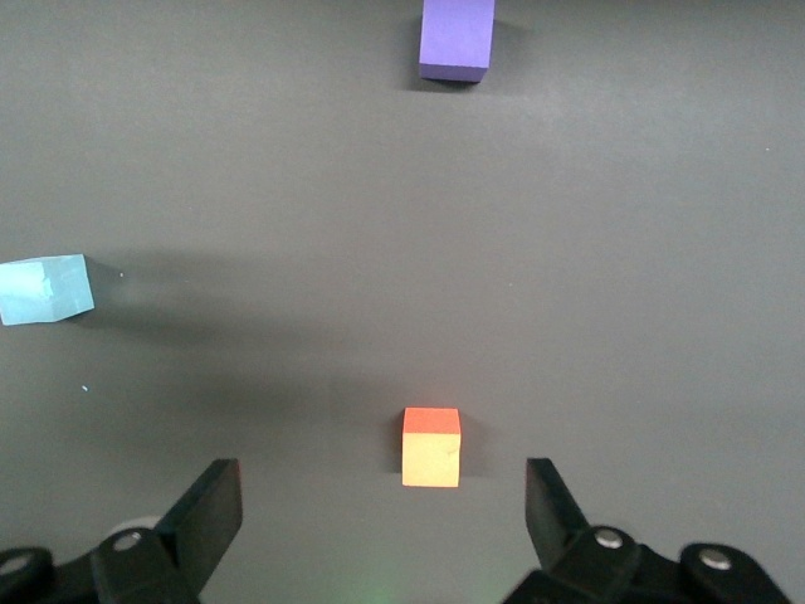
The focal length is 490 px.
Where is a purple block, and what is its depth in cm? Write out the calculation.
Position in the image: (457, 25)
Edges: (422, 36), (491, 41)
Size in the image = sqrt((491 - 422)^2 + (41 - 36)^2) = 69 px
Physical size ≈ 6.1 cm
Depth = focal length * physical size / size in the image = 490 * 6.1 / 69 = 43.3 cm
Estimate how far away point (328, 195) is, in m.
0.512
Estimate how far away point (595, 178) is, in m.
0.498
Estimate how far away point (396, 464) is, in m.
0.577
